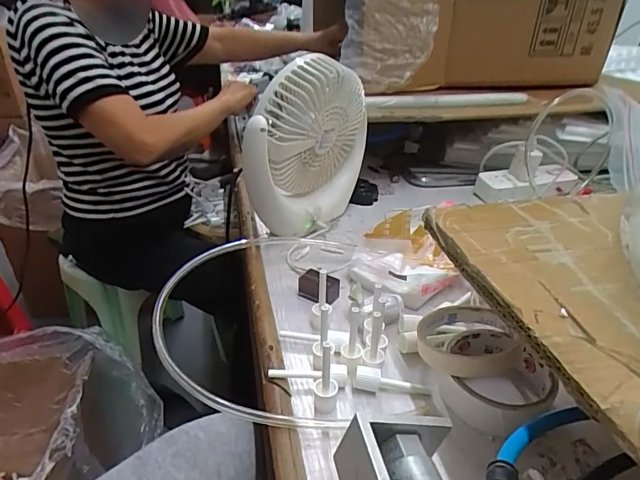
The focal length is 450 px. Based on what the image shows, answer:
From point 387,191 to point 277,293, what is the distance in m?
0.314

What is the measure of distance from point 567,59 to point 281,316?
27.69 inches

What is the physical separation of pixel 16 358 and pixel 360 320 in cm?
63.7

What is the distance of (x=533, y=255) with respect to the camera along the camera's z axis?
0.297m

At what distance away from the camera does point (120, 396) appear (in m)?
0.794

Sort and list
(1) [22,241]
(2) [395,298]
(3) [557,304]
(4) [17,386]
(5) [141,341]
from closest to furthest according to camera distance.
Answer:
(3) [557,304] → (2) [395,298] → (4) [17,386] → (5) [141,341] → (1) [22,241]

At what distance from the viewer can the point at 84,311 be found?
3.444 ft

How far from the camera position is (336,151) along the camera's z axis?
59.6 centimetres

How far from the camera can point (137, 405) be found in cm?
80.0

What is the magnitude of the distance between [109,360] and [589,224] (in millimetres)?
757

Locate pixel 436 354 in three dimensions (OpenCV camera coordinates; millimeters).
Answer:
(91, 89, 351)

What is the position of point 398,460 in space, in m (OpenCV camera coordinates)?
(0.041, 0.116, 0.235)

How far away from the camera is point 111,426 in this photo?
31.13 inches

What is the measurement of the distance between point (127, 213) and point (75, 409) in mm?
376

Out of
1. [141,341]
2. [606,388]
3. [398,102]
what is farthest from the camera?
[141,341]

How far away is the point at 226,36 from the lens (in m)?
0.940

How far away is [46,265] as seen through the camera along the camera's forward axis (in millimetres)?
1319

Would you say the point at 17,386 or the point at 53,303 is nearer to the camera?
the point at 17,386

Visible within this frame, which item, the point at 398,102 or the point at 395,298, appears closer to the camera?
the point at 395,298

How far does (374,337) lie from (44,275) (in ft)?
4.278

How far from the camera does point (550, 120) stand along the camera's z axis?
2.451 feet

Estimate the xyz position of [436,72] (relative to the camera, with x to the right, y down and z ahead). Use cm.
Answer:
(18.5, -26.6, 71.0)
